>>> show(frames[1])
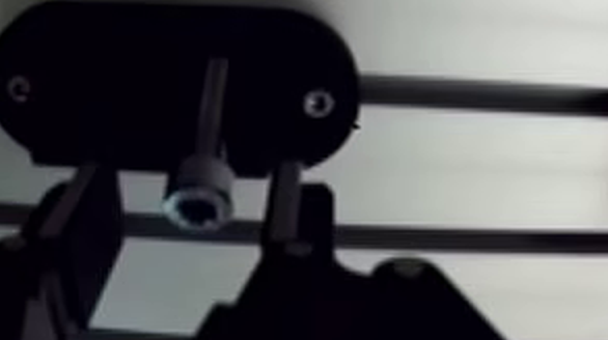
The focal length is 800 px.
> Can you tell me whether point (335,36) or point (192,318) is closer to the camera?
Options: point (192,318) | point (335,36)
point (335,36)
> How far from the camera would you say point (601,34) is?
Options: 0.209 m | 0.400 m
0.209 m
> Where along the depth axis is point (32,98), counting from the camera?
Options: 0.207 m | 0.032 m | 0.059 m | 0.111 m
0.207 m
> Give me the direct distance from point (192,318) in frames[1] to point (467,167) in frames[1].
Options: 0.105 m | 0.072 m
0.105 m
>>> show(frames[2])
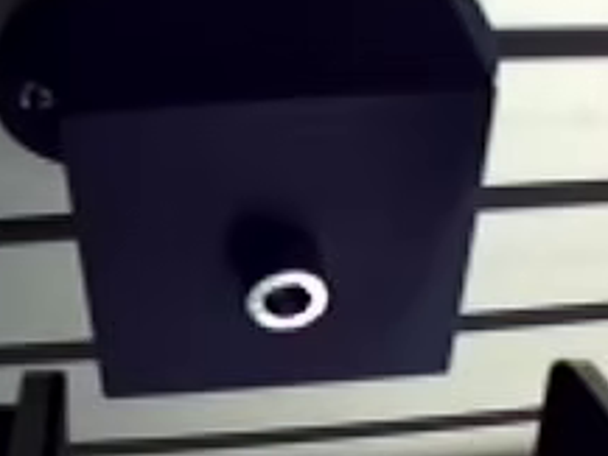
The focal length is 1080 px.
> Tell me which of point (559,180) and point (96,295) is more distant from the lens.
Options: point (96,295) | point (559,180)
point (559,180)
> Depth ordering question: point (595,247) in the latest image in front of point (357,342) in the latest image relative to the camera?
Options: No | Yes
No
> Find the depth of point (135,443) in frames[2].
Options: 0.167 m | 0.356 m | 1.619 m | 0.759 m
0.356 m
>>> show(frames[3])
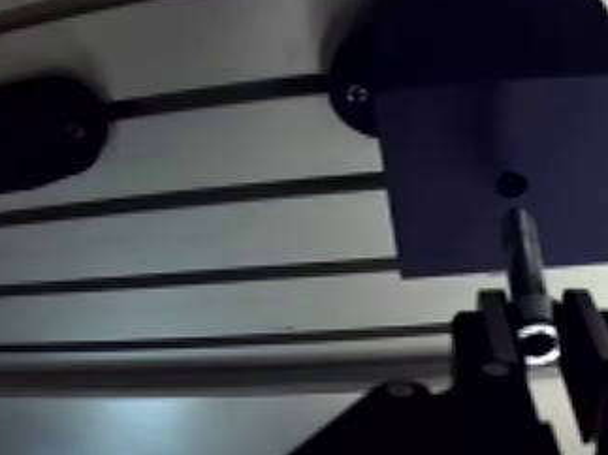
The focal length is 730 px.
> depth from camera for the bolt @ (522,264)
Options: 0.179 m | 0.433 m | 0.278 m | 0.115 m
0.179 m
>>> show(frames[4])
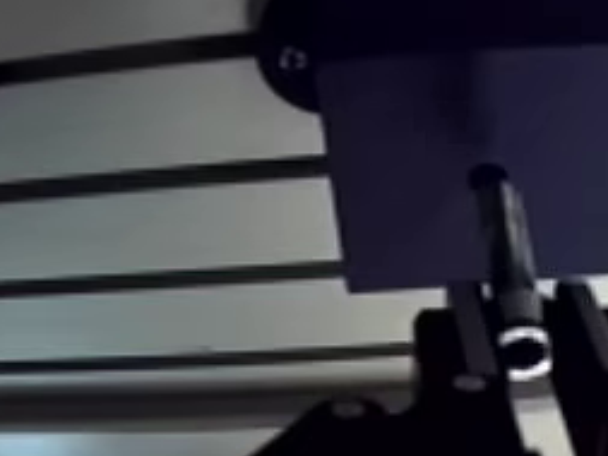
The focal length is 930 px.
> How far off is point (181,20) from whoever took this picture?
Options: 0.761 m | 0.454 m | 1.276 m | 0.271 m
0.271 m
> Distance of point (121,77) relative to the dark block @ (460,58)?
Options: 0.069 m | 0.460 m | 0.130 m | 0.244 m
0.130 m
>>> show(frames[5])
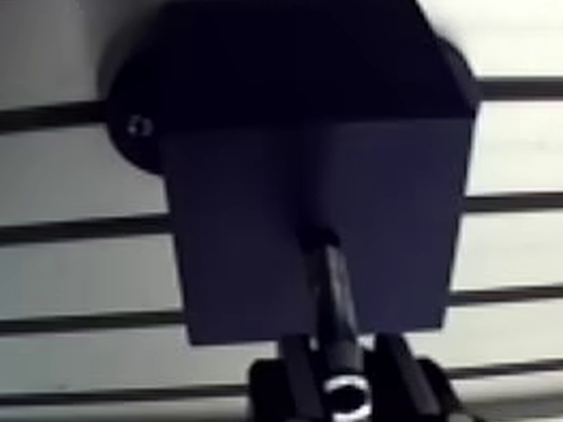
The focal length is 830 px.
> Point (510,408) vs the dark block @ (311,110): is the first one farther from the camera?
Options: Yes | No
Yes
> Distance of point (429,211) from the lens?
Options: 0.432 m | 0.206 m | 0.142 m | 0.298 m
0.206 m
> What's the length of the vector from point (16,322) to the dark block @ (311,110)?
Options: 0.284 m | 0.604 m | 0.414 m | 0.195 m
0.195 m
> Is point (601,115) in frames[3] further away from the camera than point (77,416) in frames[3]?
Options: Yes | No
No
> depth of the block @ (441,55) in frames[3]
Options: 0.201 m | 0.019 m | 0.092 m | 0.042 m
0.201 m
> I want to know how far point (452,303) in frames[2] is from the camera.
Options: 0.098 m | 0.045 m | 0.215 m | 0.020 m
0.215 m
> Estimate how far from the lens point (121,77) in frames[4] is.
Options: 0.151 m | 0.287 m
0.287 m
